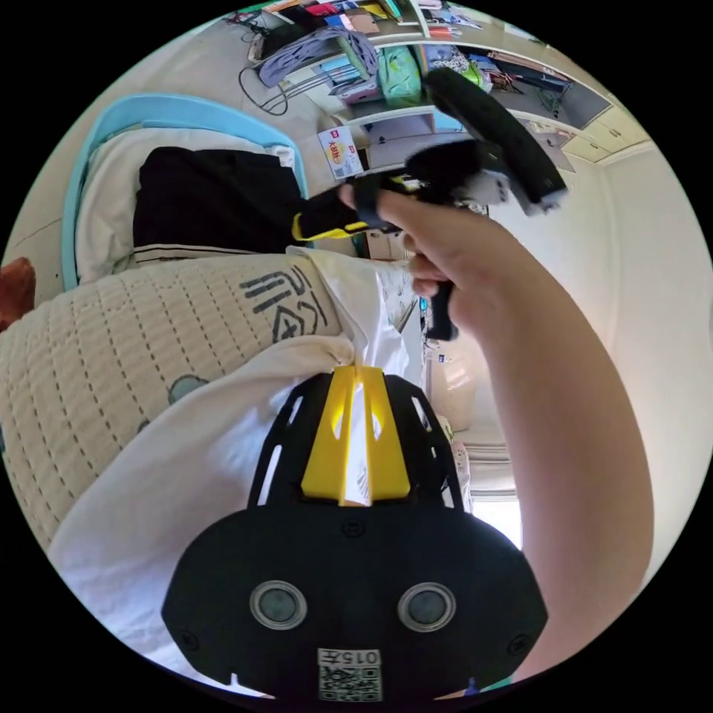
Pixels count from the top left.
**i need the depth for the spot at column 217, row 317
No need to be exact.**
Somewhere near 0.11 m.

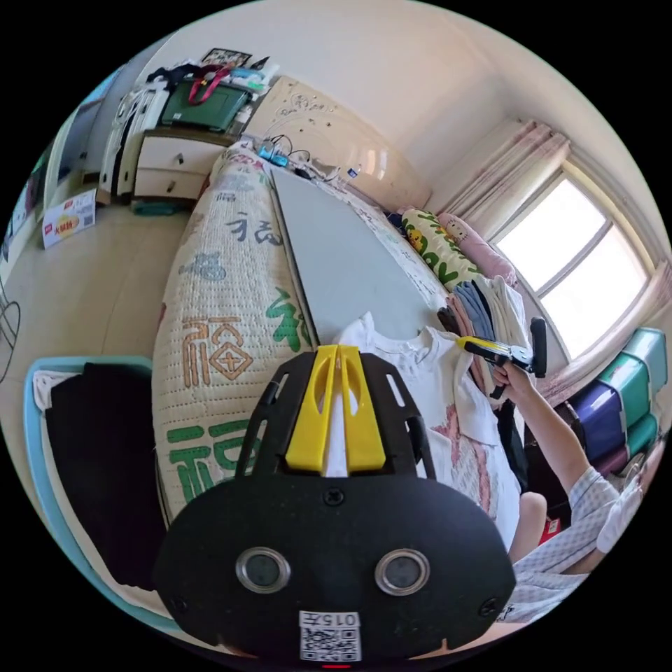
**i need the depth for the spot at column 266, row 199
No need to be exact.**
Somewhere near 0.49 m.

